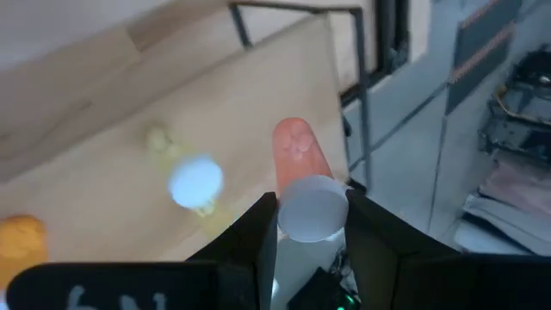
Query: Which is closest to the camera between the surface at (91, 30) and the surface at (445, 17)? Reply in plain English.
Result: That's the surface at (91, 30).
Query: Of the two, the surface at (433, 231) and the surface at (281, 194), which is closest to the camera? Reply in plain English.
Result: It looks like the surface at (281, 194) is nearer.
Query: How far off is the surface at (528, 53) from whoever took this picture? Reply in plain English.
Result: It's roughly 11.1 feet from the lens.
